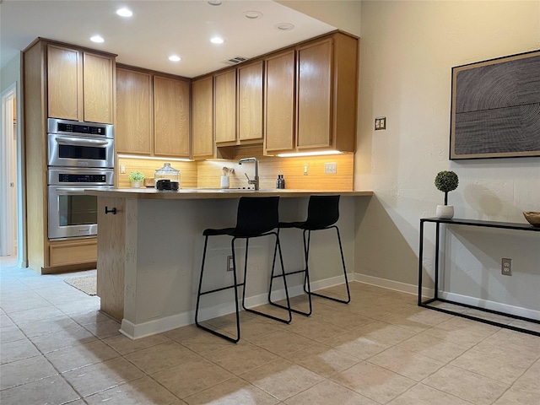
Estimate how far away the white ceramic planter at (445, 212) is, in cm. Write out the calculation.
Edge pixels: (435, 211), (454, 211)
Real size ≈ 14.6 cm
Size in pixels = 454 - 435 = 19 px
Focal length ≈ 400 px
Depth = focal length * real size / size in pixels = 400 * 14.6 / 19 = 307.4 cm
